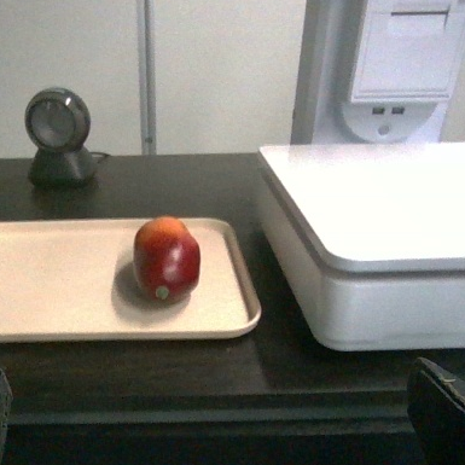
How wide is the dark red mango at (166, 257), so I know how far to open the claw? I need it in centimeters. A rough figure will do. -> 6 centimeters, roughly.
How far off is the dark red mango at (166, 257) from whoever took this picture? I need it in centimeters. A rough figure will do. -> Close to 41 centimeters.
